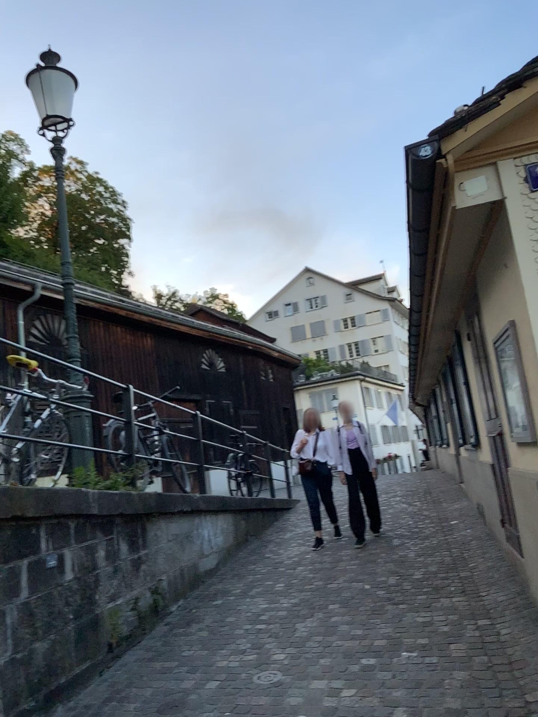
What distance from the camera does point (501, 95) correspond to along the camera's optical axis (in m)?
3.08

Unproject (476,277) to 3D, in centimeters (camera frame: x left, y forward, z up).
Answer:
(-150, 429, 53)

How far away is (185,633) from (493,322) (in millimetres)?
3277

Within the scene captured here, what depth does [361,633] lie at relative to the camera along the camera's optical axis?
4.20 m

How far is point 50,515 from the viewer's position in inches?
149

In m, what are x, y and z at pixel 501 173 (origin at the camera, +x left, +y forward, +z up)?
(-1.29, 3.31, 0.98)

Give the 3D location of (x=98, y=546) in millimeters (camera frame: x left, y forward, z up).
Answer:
(1234, 4348, -1421)

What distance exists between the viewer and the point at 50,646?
12.0 feet

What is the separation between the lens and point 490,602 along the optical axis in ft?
14.6

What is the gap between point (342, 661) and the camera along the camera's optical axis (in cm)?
378

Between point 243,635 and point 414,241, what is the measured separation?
3153 millimetres

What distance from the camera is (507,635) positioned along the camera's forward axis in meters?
3.84

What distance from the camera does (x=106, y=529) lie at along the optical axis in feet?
14.7

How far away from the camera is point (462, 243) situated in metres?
3.89
